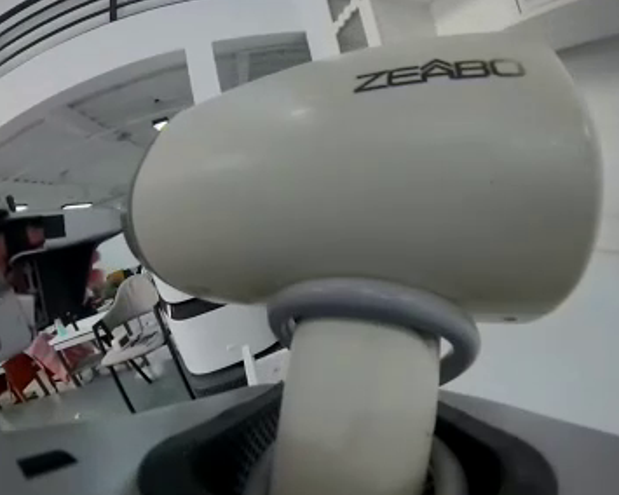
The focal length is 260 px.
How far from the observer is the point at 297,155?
6.7 cm

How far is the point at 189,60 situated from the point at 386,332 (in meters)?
2.458

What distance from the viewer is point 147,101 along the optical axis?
273.5cm

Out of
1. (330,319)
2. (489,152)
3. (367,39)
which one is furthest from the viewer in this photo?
(367,39)

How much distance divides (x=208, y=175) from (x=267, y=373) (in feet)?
1.763

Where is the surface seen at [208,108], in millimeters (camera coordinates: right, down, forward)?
(-38, -51, 91)

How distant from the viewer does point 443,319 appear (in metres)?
0.061

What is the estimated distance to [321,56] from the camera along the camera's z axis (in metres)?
1.784

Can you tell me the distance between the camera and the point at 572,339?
253 millimetres

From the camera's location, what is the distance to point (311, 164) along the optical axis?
2.58 inches

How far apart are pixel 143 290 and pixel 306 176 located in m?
1.993

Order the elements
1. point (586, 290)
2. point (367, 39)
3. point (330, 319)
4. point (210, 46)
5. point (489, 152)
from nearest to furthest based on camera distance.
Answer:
point (489, 152), point (330, 319), point (586, 290), point (367, 39), point (210, 46)

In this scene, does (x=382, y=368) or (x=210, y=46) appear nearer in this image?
(x=382, y=368)

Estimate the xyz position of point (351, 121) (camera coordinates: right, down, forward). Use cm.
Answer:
(1.0, -3.2, 6.3)

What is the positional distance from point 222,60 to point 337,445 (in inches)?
119.35

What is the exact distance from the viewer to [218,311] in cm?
131.8

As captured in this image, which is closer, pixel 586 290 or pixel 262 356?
pixel 586 290

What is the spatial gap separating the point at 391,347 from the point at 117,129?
368.7cm

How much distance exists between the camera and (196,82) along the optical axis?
1818mm

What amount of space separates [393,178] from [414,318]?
1.37 inches

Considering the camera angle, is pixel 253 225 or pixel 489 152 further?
pixel 253 225

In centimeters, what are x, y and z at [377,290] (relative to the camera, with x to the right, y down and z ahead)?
(1.7, 1.1, 6.3)

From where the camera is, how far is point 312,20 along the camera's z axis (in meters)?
1.696
